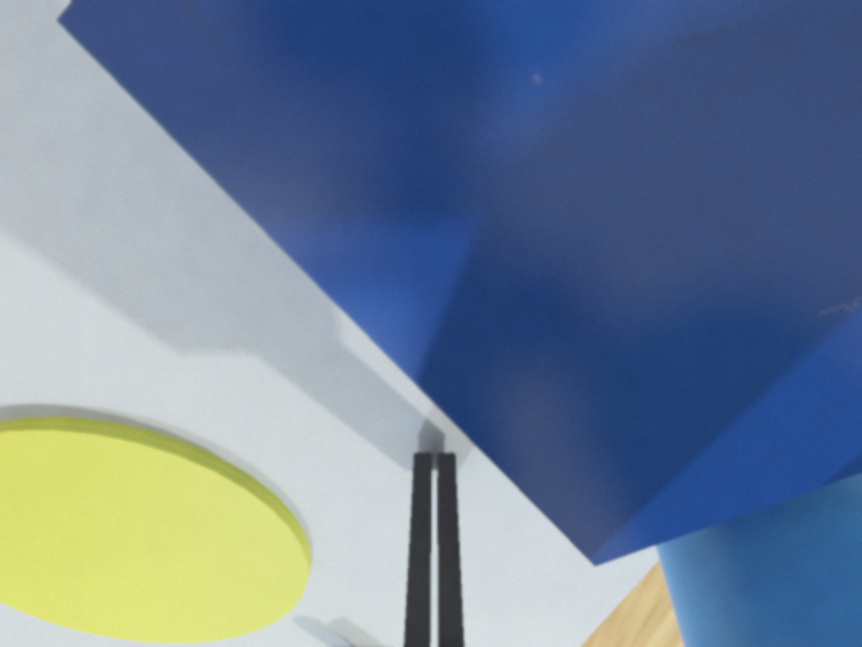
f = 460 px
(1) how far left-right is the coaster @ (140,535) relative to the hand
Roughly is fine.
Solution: left by 3 in
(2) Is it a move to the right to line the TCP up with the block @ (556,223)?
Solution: yes
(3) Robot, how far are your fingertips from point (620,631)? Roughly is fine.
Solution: 4 in
